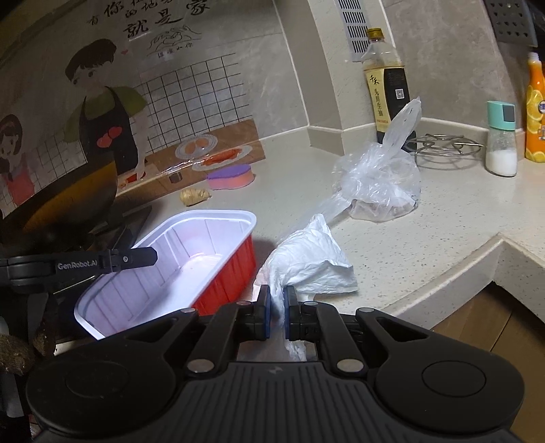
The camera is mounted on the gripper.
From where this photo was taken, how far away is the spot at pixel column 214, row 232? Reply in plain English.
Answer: It's 25.1 centimeters away.
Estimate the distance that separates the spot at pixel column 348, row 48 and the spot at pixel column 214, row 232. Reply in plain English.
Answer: Best guess: 47.7 centimeters.
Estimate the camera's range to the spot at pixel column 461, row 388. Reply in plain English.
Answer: Roughly 3.8 centimeters.
